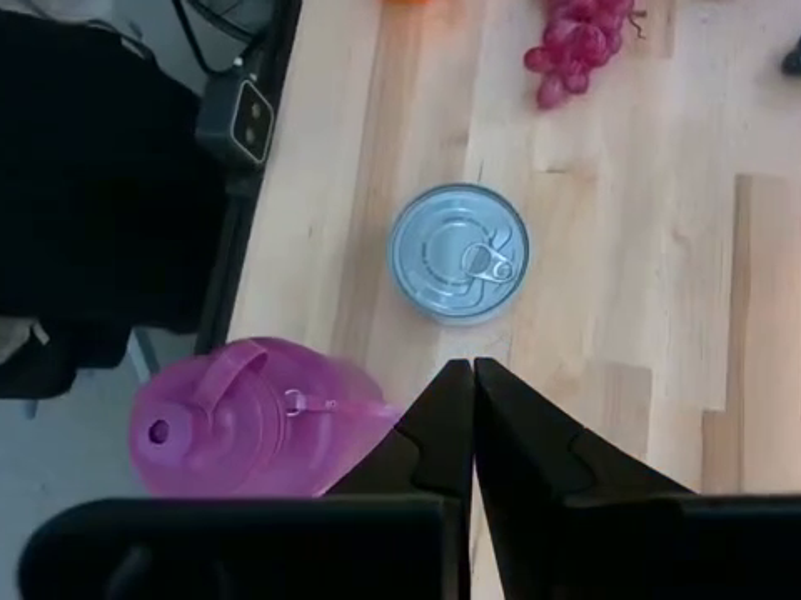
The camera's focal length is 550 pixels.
For the shortest reach from an image edge to the purple plastic bottle at (262, 415), should the arm enter from the left or right edge? left
Viewing this image upside down (turned, not mirrored), which side of the pull-tab lid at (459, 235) is the purple plastic bottle at (262, 415) on, left or right? right
